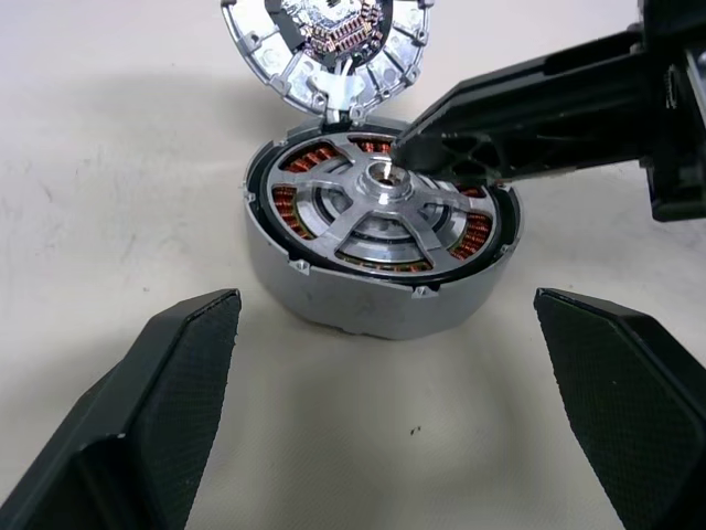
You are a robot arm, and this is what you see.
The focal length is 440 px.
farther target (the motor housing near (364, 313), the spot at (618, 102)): the motor housing near (364, 313)
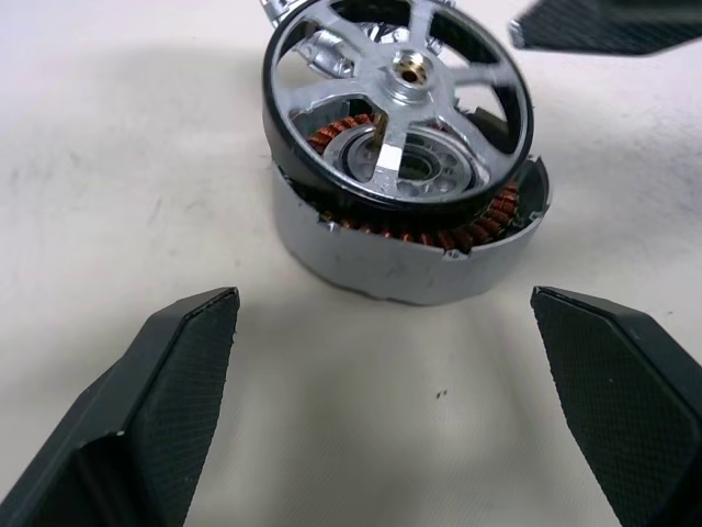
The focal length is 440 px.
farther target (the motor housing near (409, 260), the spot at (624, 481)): the motor housing near (409, 260)
